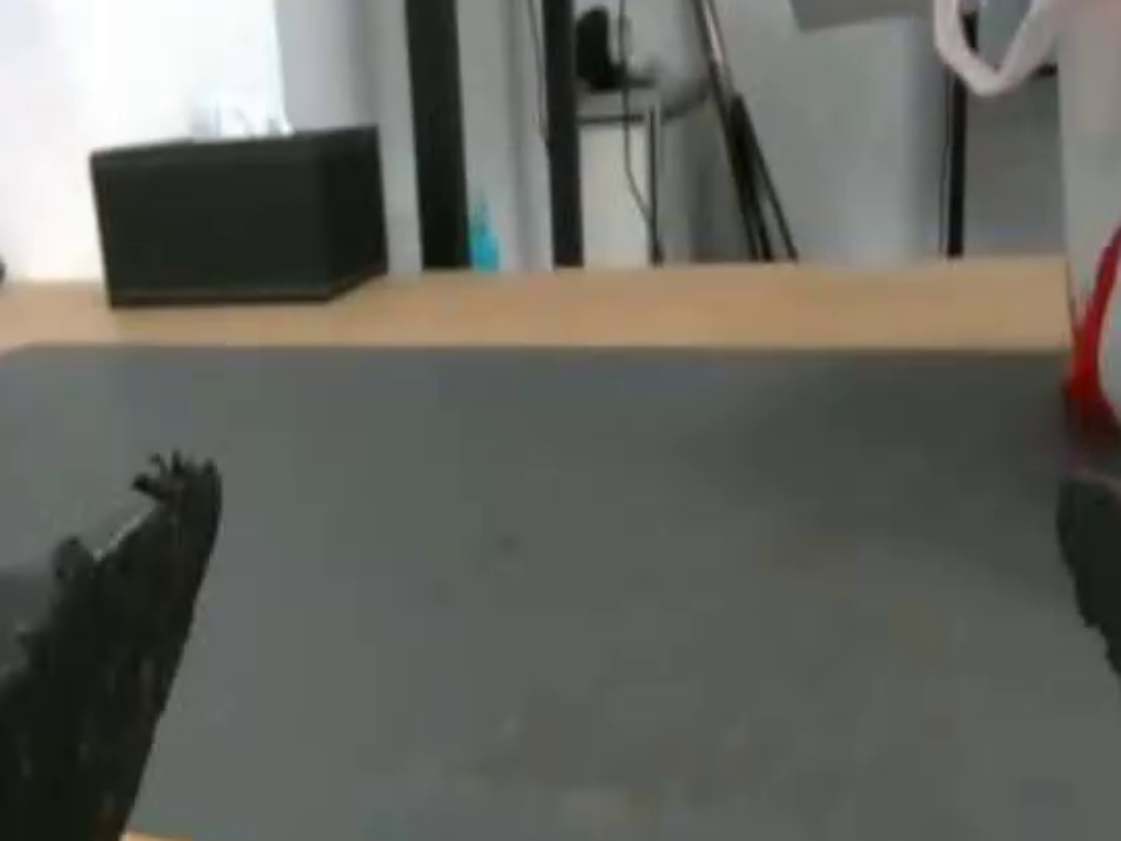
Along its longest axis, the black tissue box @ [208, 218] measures 226 mm.
